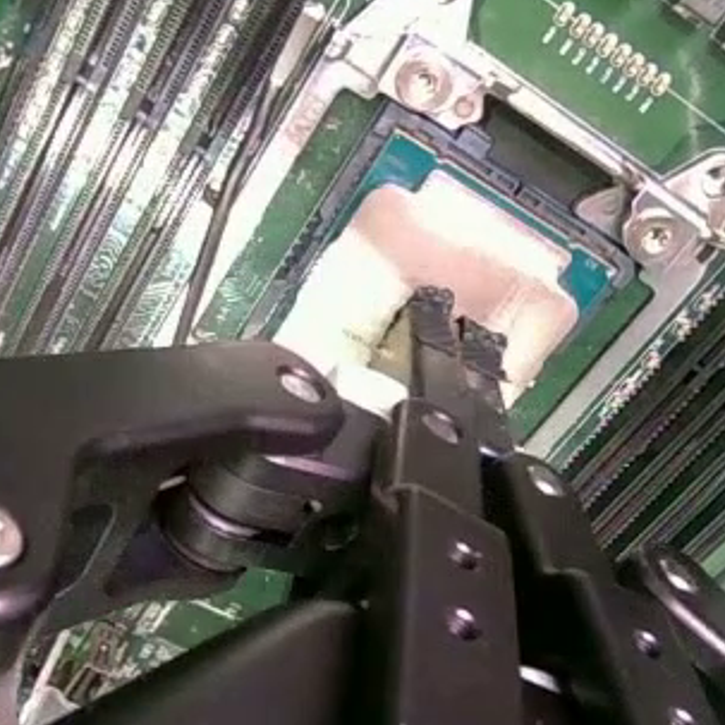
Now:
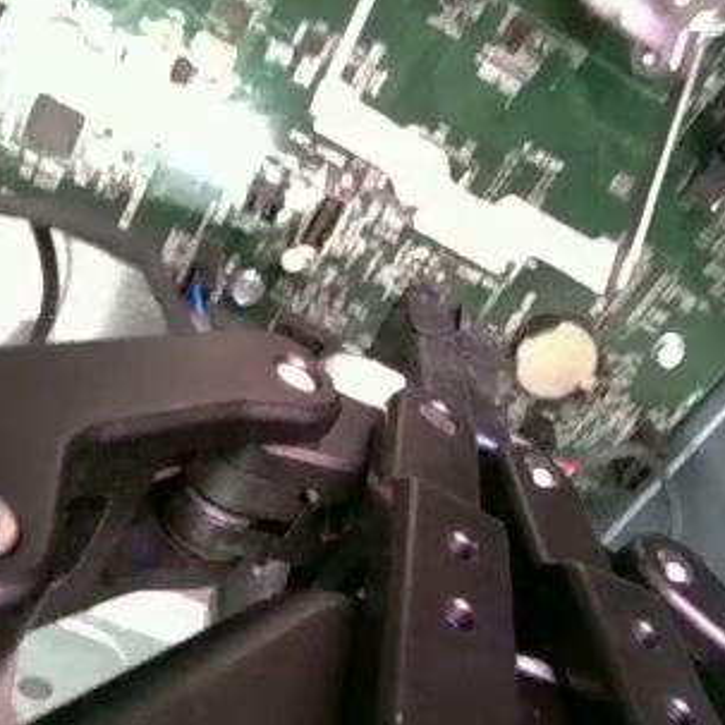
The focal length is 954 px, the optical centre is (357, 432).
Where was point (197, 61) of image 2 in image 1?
out of view
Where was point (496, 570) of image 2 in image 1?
on the gripper
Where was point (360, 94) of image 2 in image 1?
hidden
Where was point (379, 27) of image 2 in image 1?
hidden
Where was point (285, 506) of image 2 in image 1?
moved
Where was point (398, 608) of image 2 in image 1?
on the gripper
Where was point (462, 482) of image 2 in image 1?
on the gripper
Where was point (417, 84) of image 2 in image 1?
hidden
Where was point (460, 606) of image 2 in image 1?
on the gripper
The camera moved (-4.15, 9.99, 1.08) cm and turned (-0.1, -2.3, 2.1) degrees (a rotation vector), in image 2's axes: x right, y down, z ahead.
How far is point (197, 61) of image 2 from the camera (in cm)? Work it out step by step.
Same point in image 1: out of view, so can't triangulate
Estimated depth ≈ 19.1 cm
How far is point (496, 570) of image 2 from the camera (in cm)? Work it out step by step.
Same point in image 1: it moves with the camera, so can't triangulate
Estimated depth ≈ 9.3 cm
